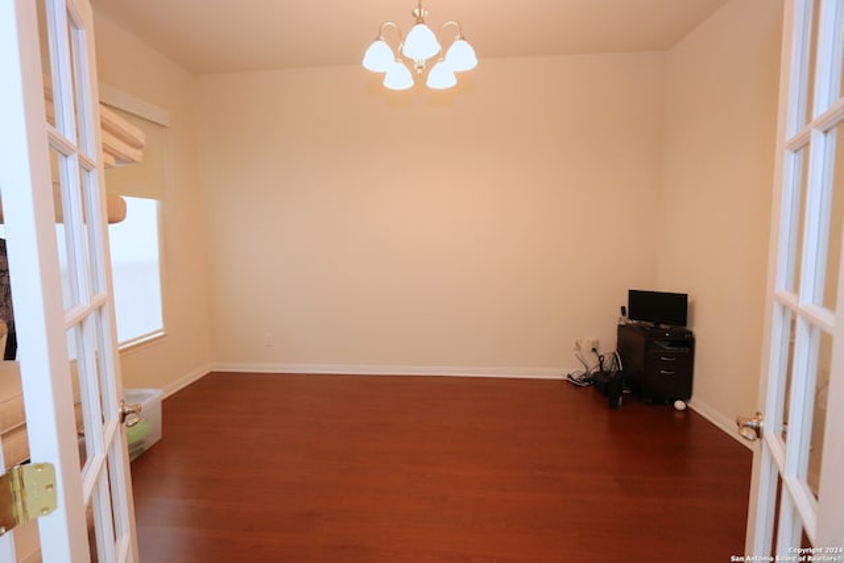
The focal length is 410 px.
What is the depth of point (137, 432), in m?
2.44
